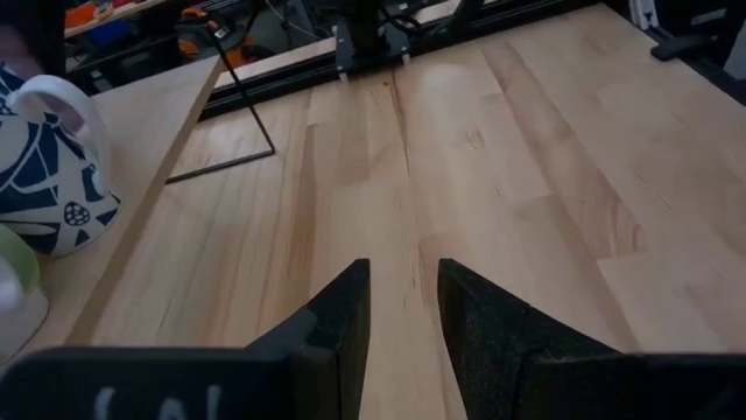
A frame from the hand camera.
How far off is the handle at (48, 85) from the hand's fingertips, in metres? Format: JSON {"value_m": 0.236}
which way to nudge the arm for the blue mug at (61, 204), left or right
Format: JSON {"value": "left"}
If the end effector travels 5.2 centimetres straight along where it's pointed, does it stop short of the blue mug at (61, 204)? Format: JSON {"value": true}
